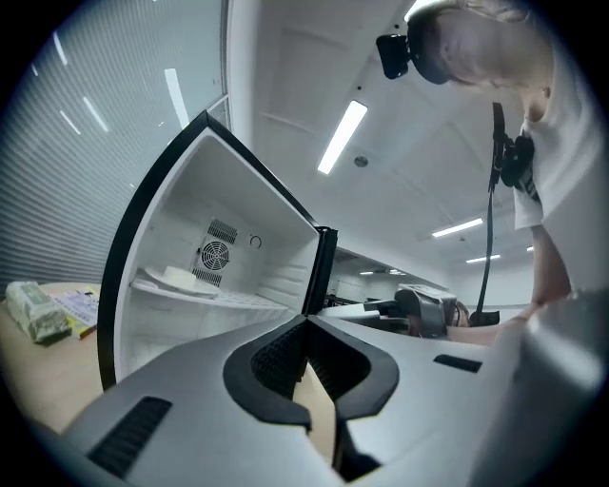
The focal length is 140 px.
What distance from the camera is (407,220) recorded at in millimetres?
3550

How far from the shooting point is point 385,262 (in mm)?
3658

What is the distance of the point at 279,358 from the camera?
7.5 centimetres

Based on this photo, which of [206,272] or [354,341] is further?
[206,272]

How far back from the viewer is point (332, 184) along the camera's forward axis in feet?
10.227

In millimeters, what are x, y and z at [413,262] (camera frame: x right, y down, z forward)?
(3418, 510, 3904)

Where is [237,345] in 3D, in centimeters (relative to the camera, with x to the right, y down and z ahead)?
(-3.5, 5.2, 6.3)

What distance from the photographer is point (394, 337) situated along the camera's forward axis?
0.069 m

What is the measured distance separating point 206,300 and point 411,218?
4.607 metres

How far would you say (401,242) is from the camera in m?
3.837

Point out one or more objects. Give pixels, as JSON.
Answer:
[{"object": "plate", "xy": [158, 274]}]

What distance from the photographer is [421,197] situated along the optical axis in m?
2.867

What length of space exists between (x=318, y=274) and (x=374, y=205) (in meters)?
3.563

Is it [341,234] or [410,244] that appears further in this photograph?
[410,244]

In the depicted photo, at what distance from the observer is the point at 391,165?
2.492m

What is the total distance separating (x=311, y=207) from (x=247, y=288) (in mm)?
3096

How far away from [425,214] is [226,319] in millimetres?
4641

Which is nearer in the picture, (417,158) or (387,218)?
(417,158)
